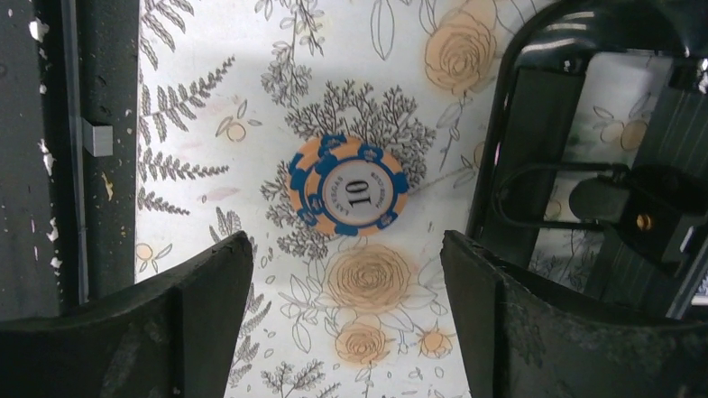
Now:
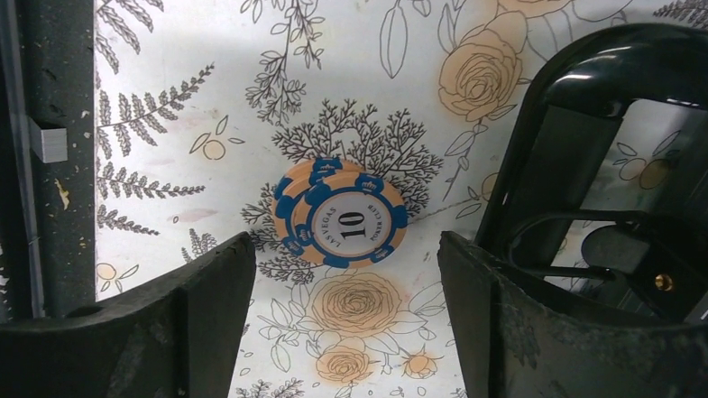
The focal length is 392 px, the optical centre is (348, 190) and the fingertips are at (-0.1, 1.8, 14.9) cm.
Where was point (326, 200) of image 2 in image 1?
[333, 169]
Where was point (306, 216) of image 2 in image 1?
[316, 185]
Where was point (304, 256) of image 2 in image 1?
[317, 227]
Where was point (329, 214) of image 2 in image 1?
[337, 183]
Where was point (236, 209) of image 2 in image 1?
[256, 187]
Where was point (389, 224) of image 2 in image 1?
[391, 190]
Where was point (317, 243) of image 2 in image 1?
[328, 211]
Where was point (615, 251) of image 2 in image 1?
[599, 201]
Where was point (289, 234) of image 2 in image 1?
[302, 205]
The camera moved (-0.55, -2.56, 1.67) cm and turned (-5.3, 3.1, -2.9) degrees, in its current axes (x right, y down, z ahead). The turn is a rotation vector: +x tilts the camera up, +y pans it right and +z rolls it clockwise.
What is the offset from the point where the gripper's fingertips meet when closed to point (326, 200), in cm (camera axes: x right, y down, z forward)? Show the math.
In image 1: (333, 169)
Lens distortion: small
Corrected for the turn = (333, 169) rotated by (5.3, -3.1, 2.9) degrees = (313, 131)
Disparity in y = 131 − 200 = -69 px
Pixels from centre = 131 − 190 = -59 px
Depth = (focal length × move down − pixels from centre × move ahead) / disparity = (392 × (-2.56) − (-59) × 1.67) / (-69) = (-1003.52 − (-98.53)) / (-69) = -904.99 / (-69) = 13.1 cm
Right of the camera = (x − centre x) × depth / focal length = (326 − 348) × 13.1 / 392 = -0.7 cm
Down from the camera = (y − centre y) × depth / focal length = (200 − 190) × 13.1 / 392 = 0.3 cm
Offset = (right, down, depth) − fingertips = (-0.7, 0.3, 13.1) − (-0.1, 1.8, 14.9) = (-0.6, -1.5, -1.8) cm
Between the fingers? no
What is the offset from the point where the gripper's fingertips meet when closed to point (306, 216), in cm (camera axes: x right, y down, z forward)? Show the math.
In image 1: (316, 185)
Lens distortion: small
Corrected for the turn = (316, 185) rotated by (5.3, -3.1, 2.9) degrees = (296, 146)
Disparity in y = 146 − 216 = -70 px
Pixels from centre = 146 − 190 = -44 px
Depth = (focal length × move down − pixels from centre × move ahead) / disparity = (392 × (-2.56) − (-44) × 1.67) / (-70) = (-1003.52 − (-73.48)) / (-70) = -930.04 / (-70) = 13.3 cm
Right of the camera = (x − centre x) × depth / focal length = (306 − 348) × 13.3 / 392 = -1.4 cm
Down from the camera = (y − centre y) × depth / focal length = (216 − 190) × 13.3 / 392 = 0.9 cm
Offset = (right, down, depth) − fingertips = (-1.4, 0.9, 13.3) − (-0.1, 1.8, 14.9) = (-1.3, -0.9, -1.6) cm
Between the fingers? no
